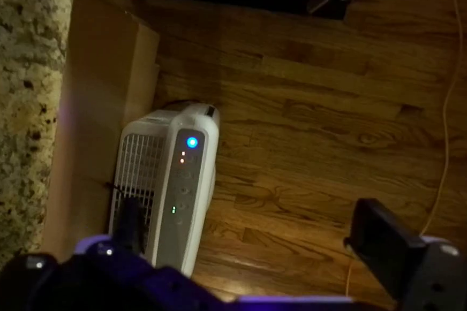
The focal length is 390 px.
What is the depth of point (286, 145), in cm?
129.4
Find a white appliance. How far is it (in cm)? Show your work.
Location: (165, 174)
Endpoints: (114, 176), (212, 192)
Size in the image = √((212 - 114)² + (192 - 176)²) = 99 px
Physical size ≈ 24.5 cm
Depth = focal length · physical size / size in the image = 390 · 24.5 / 99 = 96.5 cm
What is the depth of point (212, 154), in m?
0.897
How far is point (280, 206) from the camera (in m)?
1.349
